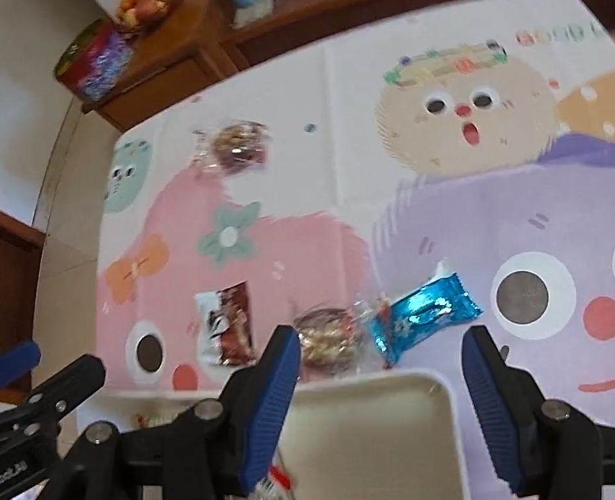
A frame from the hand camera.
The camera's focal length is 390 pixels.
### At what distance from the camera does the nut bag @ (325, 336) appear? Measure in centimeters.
27.2 centimeters.

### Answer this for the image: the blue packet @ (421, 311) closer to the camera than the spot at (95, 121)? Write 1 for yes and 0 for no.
1

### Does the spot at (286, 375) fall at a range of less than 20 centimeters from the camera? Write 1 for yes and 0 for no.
1

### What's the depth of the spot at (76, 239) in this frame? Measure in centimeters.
164.7 centimeters.

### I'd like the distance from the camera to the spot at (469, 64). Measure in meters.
0.333 meters.

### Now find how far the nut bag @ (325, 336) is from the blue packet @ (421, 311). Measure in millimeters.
70 millimeters.

